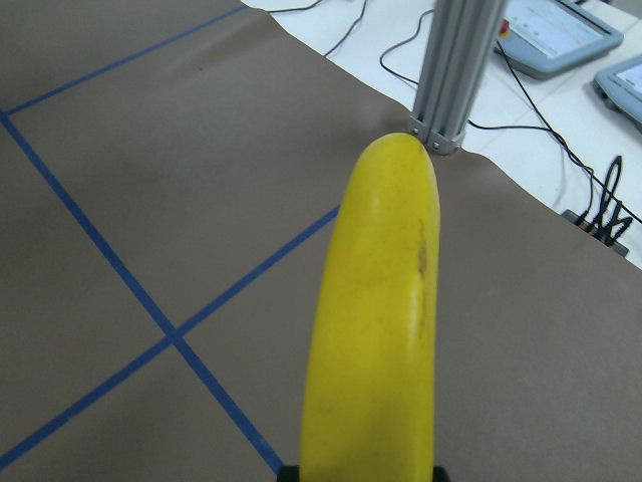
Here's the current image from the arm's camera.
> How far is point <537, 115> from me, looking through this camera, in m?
around 0.787 meters
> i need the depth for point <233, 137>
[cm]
around 57.6 centimeters
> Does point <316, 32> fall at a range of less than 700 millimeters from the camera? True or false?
false
